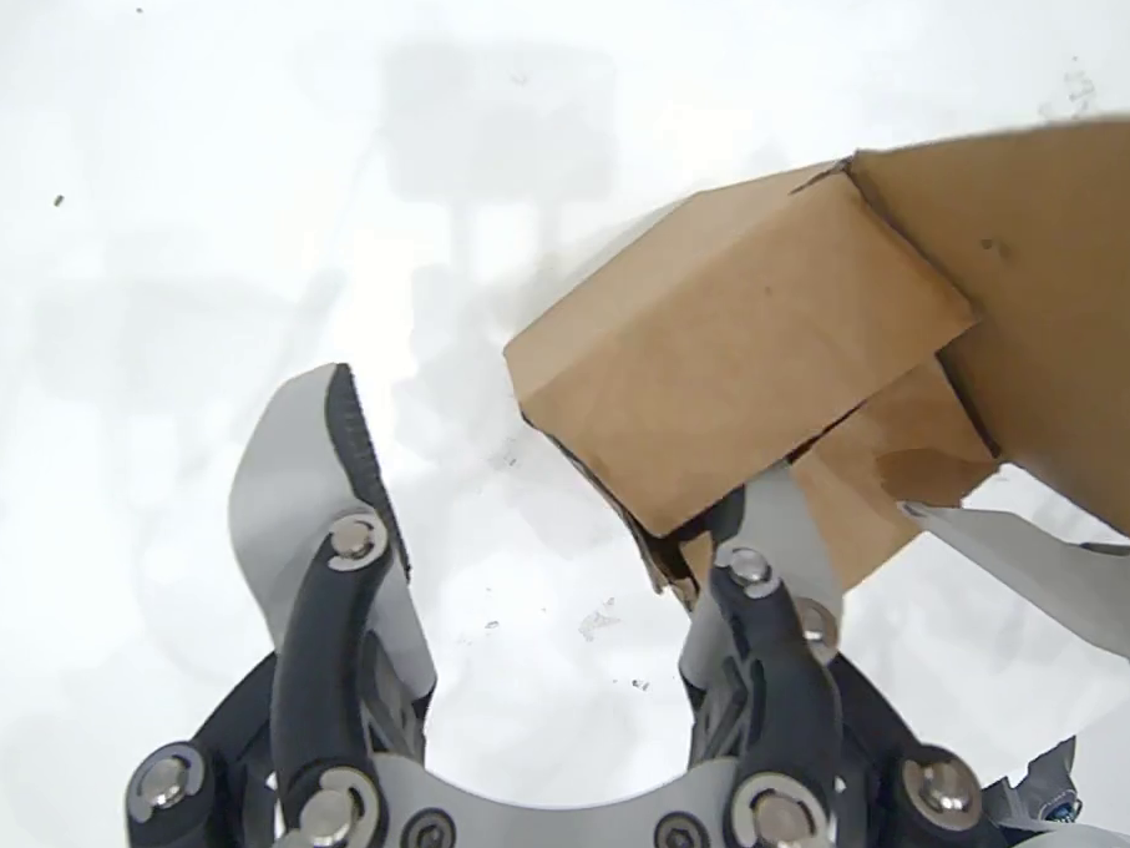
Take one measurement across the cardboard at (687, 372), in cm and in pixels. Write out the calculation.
Physical size ≈ 6.8 cm
Opposite edges: (578, 459), (880, 221)
Size in pixels = √((880 - 578)² + (459 - 221)²) = 385 px
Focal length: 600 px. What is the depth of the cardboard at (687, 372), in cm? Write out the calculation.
Distance = focal length × physical size / size in pixels = 600 × 6.8 / 385 = 10.6 cm
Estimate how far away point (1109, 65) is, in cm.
19.0
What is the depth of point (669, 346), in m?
0.11
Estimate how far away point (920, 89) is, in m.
0.18
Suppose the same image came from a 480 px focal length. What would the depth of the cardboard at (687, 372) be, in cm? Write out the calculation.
Distance = focal length × physical size / size in pixels = 480 × 6.8 / 385 = 8.5 cm
